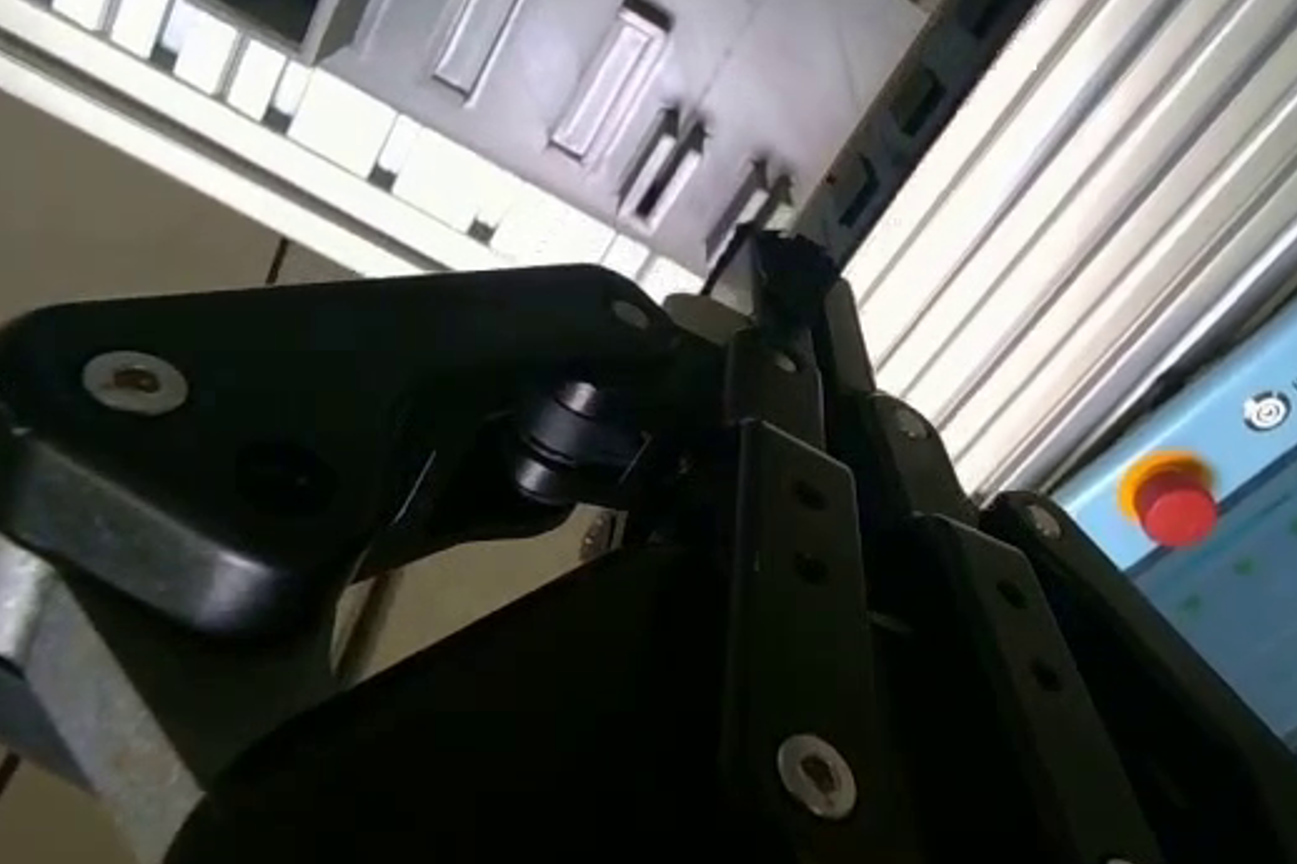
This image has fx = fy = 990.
the red stop button grasp width - 0.03 meters
